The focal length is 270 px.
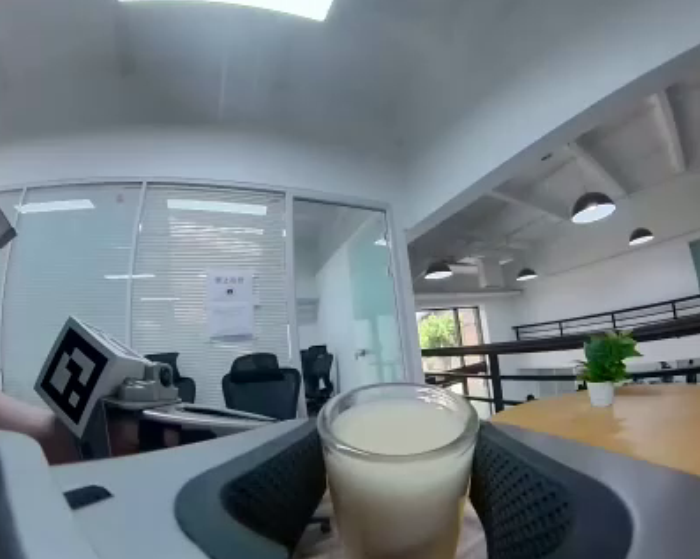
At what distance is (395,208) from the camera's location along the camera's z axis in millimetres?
2581

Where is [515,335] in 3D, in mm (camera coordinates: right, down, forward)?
(4690, 1600, 6517)

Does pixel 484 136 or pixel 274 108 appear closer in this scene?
pixel 484 136

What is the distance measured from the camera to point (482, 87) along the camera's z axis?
1.676 meters

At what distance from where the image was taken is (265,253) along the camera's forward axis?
2039 mm

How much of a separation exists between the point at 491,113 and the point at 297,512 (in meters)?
2.262

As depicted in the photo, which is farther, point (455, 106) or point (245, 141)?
point (245, 141)

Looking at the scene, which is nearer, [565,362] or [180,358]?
[180,358]

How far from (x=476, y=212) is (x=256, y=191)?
4.557 meters

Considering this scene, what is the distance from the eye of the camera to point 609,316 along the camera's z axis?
4476 mm

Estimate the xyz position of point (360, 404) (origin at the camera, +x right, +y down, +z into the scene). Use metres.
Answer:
(0.003, 0.047, 0.095)

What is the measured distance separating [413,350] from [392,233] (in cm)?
110.8

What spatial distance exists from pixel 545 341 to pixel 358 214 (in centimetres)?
199.3

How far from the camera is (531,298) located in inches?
256.36

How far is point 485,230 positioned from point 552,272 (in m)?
2.400

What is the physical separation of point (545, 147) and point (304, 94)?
91.46 inches

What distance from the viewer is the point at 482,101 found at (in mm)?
1685

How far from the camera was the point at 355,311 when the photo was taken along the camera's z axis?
3183mm

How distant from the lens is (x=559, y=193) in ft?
14.041

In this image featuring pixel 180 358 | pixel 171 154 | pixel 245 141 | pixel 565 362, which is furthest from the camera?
pixel 565 362

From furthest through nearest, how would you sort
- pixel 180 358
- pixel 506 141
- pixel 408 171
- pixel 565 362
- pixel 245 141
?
pixel 565 362, pixel 408 171, pixel 245 141, pixel 180 358, pixel 506 141

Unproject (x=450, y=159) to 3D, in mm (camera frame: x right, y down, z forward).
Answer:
(809, -1023, 2027)

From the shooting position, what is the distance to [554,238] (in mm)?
5801
